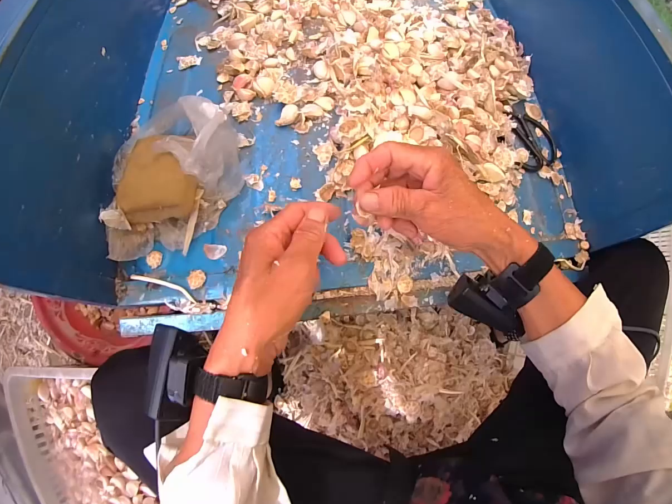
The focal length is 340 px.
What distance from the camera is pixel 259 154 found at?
38.1 centimetres

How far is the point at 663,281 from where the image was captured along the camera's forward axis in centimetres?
28.1

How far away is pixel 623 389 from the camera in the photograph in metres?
0.193

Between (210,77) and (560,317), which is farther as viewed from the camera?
(210,77)

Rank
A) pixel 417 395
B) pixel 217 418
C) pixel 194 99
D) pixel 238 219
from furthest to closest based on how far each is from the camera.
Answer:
pixel 417 395 > pixel 238 219 > pixel 194 99 > pixel 217 418

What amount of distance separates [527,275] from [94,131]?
1.466 ft

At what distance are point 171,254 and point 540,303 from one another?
1.195 feet

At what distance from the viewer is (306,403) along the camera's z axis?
534 millimetres

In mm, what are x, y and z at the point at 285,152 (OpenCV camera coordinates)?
(-60, -115, 384)

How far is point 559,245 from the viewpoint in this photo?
0.386m

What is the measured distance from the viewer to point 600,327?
0.734 ft

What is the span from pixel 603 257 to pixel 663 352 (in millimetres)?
483

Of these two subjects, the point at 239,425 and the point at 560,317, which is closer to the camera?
the point at 239,425

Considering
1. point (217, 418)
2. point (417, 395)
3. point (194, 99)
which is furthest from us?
point (417, 395)

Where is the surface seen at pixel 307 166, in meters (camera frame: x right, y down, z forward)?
(-0.033, -0.097, 0.382)

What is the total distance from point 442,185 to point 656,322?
34.2cm

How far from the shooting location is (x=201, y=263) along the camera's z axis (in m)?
0.346

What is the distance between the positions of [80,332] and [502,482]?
30.02 inches

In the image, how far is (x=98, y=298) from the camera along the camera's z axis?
0.287m

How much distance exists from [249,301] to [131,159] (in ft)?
0.829

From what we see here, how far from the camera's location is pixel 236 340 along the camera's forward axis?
207mm

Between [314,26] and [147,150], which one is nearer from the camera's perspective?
[147,150]

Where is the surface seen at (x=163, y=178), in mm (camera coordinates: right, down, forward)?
(-173, -72, 306)
